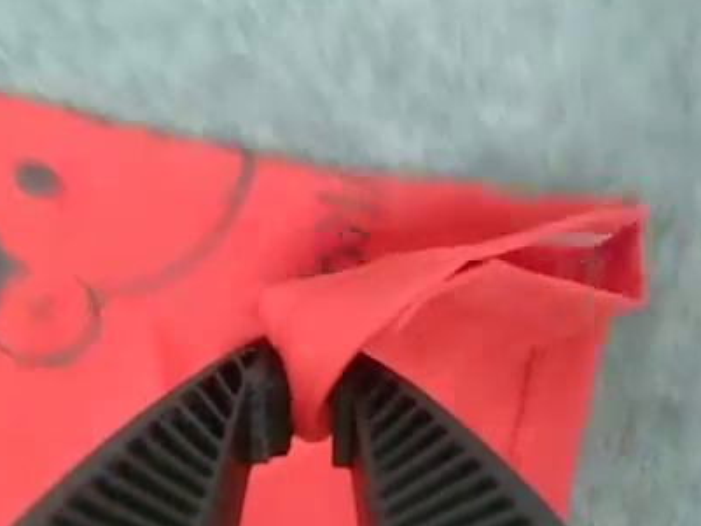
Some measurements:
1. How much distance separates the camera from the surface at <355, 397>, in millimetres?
122 millimetres
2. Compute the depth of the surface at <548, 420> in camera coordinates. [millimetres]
214 millimetres
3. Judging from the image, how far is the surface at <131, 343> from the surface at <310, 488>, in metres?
0.06 metres
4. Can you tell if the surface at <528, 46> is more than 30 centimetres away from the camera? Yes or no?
no
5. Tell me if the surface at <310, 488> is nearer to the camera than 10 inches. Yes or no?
yes
